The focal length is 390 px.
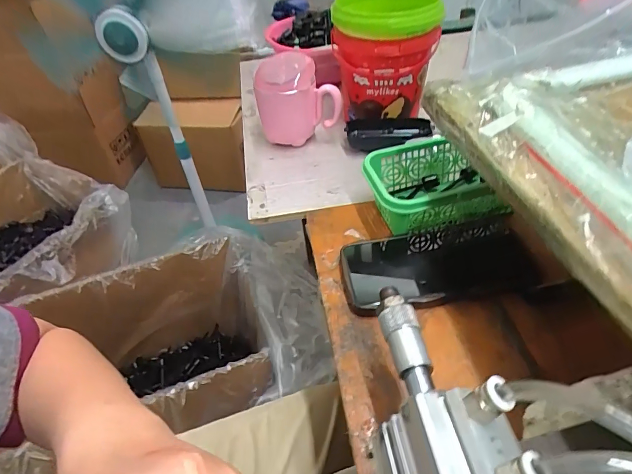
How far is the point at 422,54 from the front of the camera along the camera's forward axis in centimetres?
48.0

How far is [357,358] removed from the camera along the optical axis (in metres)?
0.307

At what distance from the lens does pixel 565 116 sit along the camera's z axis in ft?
0.861

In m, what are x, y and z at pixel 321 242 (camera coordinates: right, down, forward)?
(0.006, 0.006, 0.403)

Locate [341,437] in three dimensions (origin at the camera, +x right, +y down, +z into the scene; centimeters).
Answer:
(2.8, 21.8, 42.8)

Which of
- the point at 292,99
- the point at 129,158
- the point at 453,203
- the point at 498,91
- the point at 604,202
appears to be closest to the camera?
the point at 604,202

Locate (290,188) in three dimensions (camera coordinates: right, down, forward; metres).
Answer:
(-0.032, -0.059, 0.486)

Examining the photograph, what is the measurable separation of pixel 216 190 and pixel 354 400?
1439mm

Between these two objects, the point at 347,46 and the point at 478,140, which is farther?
the point at 347,46

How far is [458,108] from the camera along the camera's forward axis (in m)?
0.306

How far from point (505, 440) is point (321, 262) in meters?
0.228

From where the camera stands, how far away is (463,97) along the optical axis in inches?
12.40

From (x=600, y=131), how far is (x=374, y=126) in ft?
0.997

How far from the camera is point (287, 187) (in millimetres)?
487

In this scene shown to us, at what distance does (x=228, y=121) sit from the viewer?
5.068ft

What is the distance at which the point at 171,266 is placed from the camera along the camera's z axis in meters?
0.793

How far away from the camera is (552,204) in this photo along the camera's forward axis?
216 millimetres

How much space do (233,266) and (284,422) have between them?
1.230ft

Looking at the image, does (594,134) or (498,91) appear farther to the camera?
(498,91)

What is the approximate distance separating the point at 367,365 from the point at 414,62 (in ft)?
1.212

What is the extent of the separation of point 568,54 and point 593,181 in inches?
9.30

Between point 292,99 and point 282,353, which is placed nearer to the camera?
point 292,99

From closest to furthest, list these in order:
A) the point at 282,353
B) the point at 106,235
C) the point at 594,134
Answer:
1. the point at 594,134
2. the point at 282,353
3. the point at 106,235
